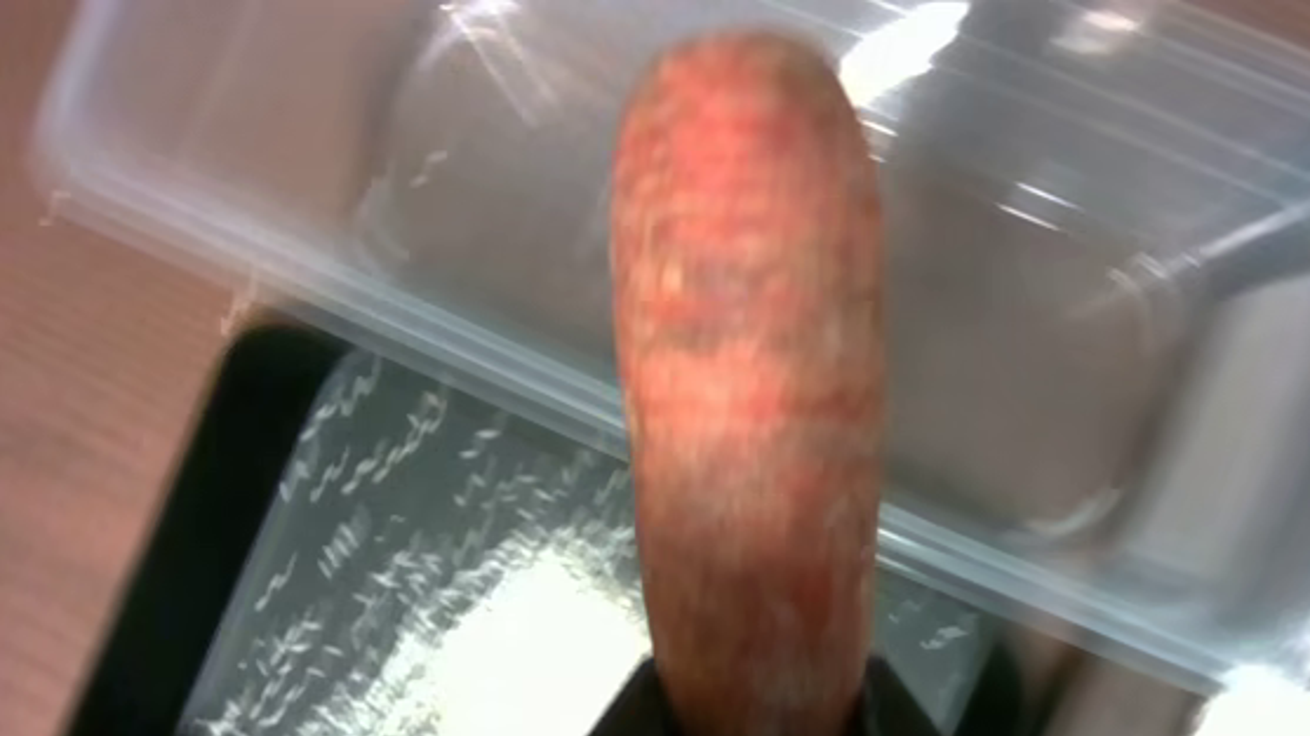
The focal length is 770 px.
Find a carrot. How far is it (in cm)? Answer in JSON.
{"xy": [744, 191], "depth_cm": 6.5}
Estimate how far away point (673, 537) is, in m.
0.073
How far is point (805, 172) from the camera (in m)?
0.066
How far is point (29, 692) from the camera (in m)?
0.276
